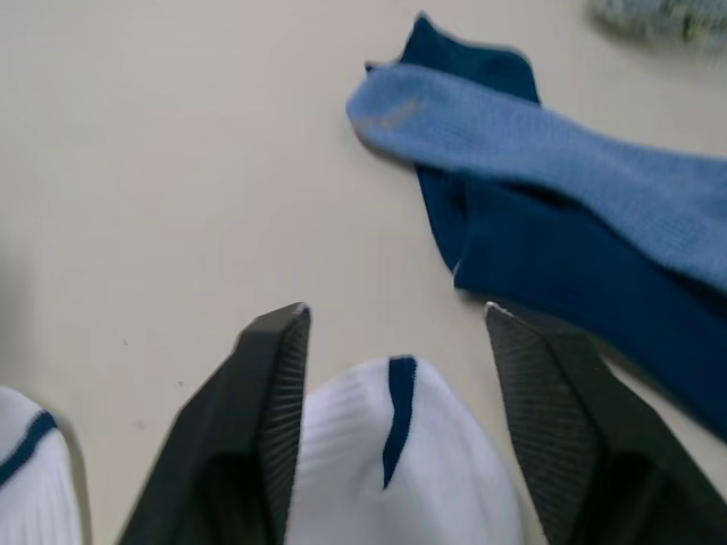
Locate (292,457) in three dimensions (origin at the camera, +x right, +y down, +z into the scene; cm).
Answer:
(-1.2, 3.2, 7.5)

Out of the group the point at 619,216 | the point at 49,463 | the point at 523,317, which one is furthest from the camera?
the point at 619,216

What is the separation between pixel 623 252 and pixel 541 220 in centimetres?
3.0

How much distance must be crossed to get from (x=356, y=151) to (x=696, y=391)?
0.16 meters

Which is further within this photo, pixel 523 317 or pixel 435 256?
pixel 435 256

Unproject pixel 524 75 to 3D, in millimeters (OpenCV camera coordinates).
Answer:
(86, -105, 236)

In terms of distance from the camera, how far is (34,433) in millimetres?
136

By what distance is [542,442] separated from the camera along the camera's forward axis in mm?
73

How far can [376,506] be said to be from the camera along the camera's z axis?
4.94 inches

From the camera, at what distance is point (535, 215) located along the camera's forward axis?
16.4 cm

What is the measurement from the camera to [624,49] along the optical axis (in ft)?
0.85

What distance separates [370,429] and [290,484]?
6.8 centimetres

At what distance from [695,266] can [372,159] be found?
0.448ft

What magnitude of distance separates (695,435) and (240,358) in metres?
0.14

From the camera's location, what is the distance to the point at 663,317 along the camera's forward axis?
14.6cm

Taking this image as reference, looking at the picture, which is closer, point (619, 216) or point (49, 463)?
point (49, 463)

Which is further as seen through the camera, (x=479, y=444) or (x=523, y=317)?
(x=479, y=444)

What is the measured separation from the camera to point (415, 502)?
0.13 meters

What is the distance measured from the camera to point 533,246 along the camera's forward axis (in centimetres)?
15.8

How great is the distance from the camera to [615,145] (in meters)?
0.19

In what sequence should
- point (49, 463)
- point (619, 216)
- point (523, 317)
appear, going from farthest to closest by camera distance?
1. point (619, 216)
2. point (49, 463)
3. point (523, 317)

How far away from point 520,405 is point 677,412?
9.4cm

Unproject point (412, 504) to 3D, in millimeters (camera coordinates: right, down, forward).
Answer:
(14, 67, 126)
